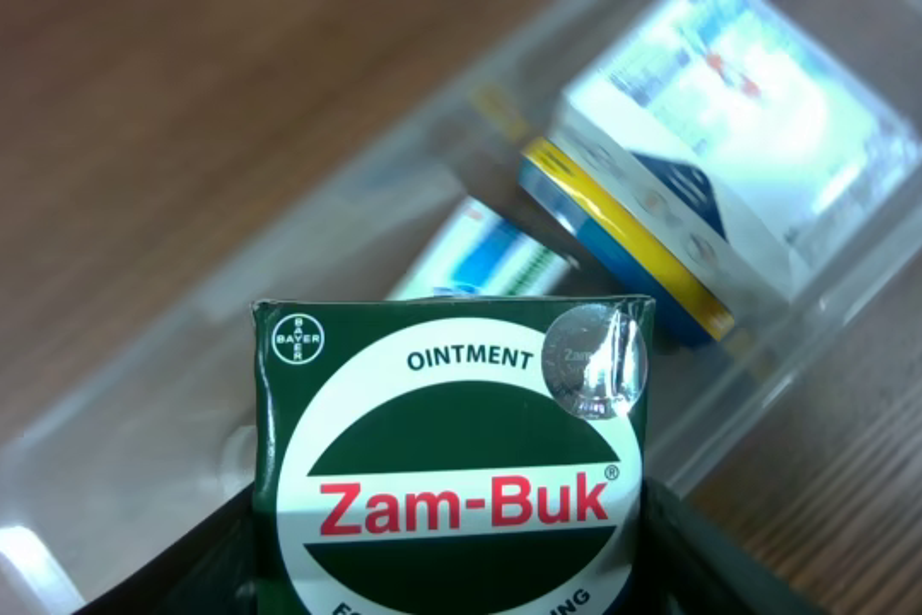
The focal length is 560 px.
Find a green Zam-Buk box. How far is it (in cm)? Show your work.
Location: (451, 410)
Edge pixels: (258, 456), (641, 456)
Apparent size = 641 - 258 = 383 px
True size ~ 5.7 cm
Distance = focal length * true size / apparent size = 560 * 5.7 / 383 = 8.3 cm
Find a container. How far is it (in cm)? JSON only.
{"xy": [128, 462], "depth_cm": 24.4}
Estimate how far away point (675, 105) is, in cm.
19.6
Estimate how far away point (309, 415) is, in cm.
8.1
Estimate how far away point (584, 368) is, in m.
0.086
